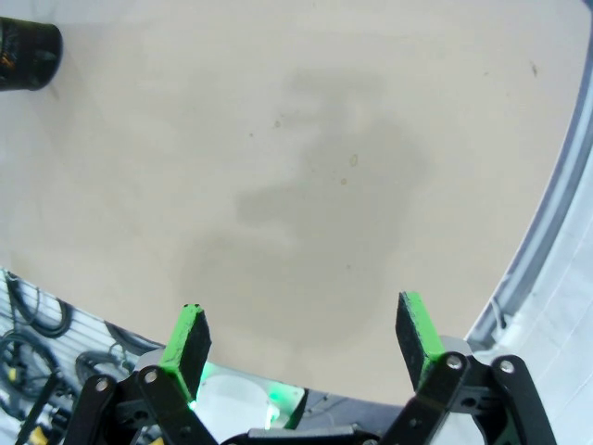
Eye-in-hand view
Along the viewing direction, how far away is the spot at pixel (447, 342)? No need to be exact.
Maybe 11 centimeters.

How far off is the spot at pixel (287, 324) from whoever took this picture? No need to be exact.
Approximately 37 centimeters.

Say whether the spot at pixel (195, 51) is located less than 60 centimeters from the camera that shot this. (yes/no)
Yes.

What is the true 3D distance from the spot at pixel (447, 342) to the spot at pixel (350, 233)? No need to be exact.
They're about 23 centimeters apart.

